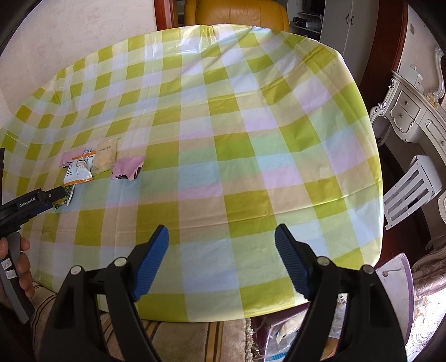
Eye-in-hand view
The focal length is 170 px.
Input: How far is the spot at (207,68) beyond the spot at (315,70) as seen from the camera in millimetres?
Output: 146
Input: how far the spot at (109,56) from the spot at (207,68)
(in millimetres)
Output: 340
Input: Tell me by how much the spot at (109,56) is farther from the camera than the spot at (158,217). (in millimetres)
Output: 144
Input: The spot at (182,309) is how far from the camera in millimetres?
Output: 140
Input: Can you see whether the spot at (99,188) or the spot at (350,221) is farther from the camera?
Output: spot at (99,188)
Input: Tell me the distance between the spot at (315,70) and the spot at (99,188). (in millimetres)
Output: 415
